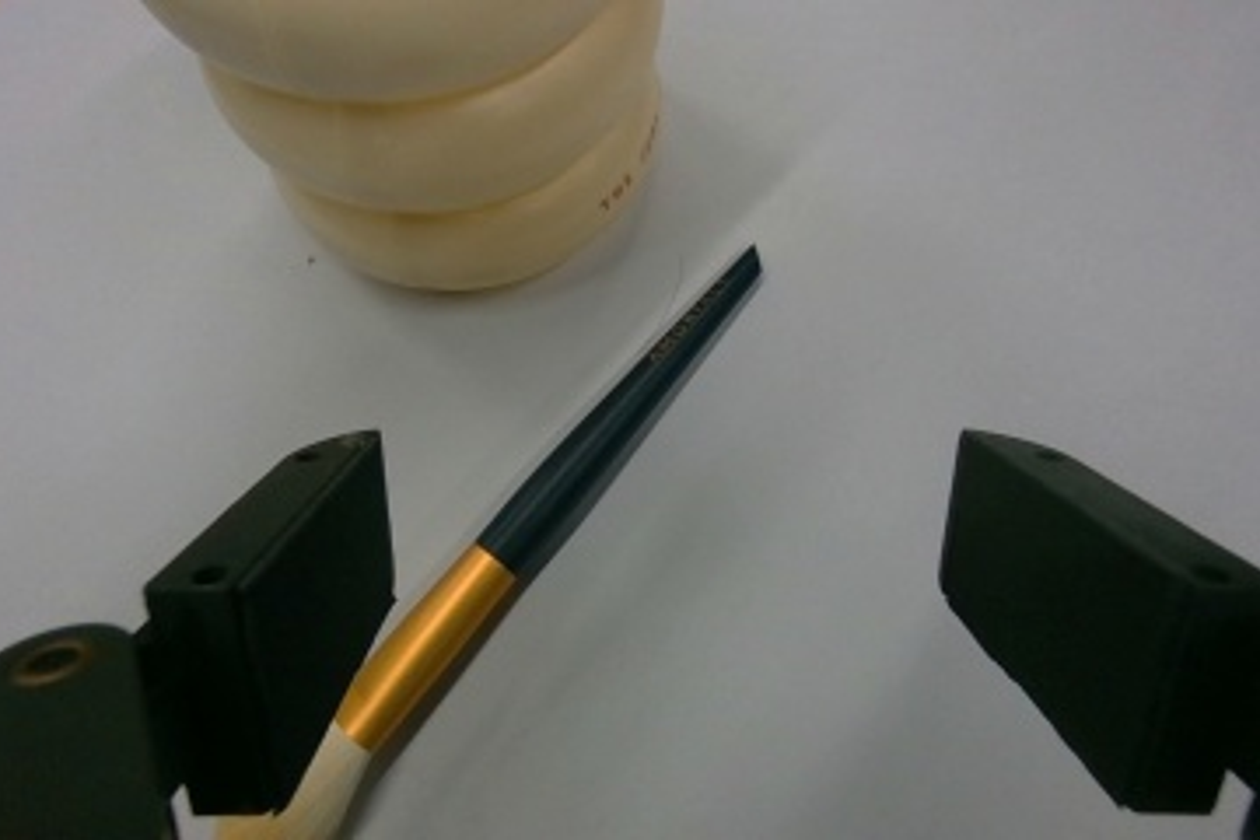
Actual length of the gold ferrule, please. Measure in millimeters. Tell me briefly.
47 mm.

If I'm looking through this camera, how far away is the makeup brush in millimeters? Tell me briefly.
176 mm from the camera.

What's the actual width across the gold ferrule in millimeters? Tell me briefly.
About 13 mm across.

